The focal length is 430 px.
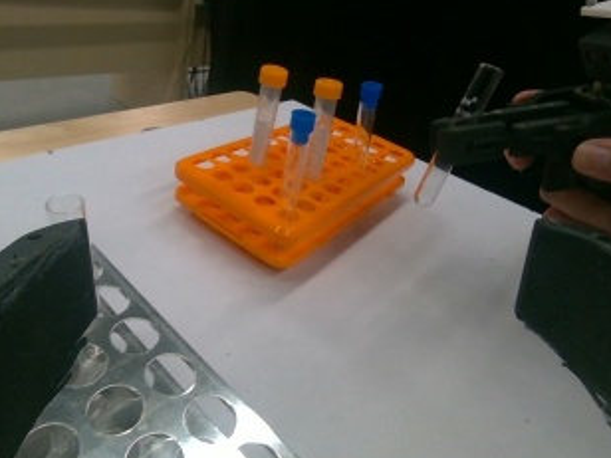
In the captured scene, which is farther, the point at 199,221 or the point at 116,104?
the point at 116,104

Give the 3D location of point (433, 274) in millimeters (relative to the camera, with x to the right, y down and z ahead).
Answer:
(110, 40, 388)

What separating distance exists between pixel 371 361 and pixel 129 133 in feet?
1.310

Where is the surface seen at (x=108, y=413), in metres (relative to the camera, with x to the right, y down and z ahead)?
(-0.068, 0.063, 0.141)

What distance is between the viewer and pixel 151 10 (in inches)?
63.29

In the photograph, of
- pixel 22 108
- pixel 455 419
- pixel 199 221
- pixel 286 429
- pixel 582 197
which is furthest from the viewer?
pixel 22 108

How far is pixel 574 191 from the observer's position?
1.008ft

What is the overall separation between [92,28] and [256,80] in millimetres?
626

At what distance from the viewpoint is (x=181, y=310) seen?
282mm

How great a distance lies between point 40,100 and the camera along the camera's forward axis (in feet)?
6.331

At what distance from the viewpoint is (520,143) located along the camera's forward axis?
277 mm

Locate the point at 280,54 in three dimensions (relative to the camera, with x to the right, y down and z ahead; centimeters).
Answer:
(-8.5, -57.9, 142.1)

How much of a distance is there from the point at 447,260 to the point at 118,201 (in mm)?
302

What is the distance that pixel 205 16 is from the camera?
1735 millimetres

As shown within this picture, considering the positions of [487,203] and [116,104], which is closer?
[487,203]

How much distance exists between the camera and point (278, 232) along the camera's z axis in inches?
11.99

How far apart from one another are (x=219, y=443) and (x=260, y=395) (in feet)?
0.344

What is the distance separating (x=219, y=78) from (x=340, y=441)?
1.484 meters

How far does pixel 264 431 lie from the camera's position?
0.152 m

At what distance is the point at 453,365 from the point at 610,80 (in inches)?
8.06

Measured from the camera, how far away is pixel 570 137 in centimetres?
26.9

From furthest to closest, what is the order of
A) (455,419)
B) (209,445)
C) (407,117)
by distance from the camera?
(407,117) > (455,419) > (209,445)

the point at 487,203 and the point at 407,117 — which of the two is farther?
the point at 407,117
